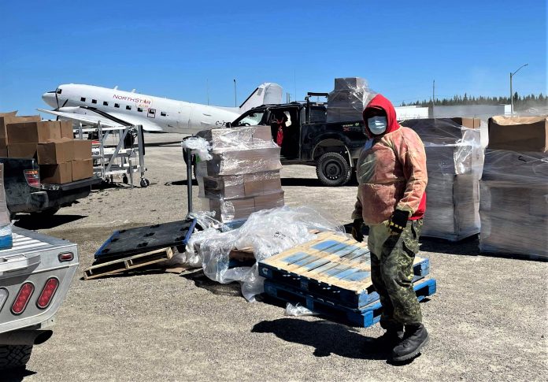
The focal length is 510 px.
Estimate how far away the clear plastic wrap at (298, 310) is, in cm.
470.3
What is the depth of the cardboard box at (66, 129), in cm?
951.6
